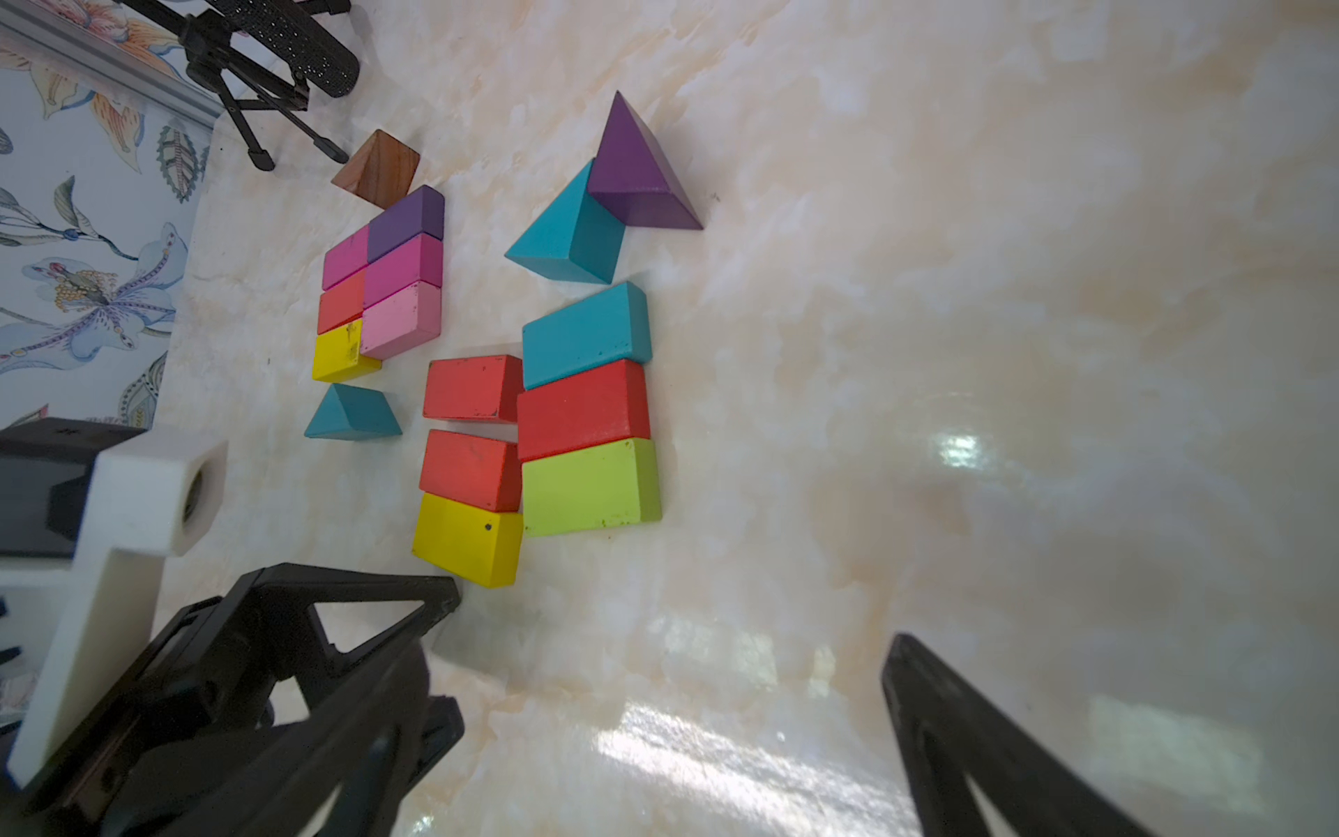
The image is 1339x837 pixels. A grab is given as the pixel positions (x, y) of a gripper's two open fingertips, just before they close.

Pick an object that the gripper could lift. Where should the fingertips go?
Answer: [[572, 307], [671, 116]]

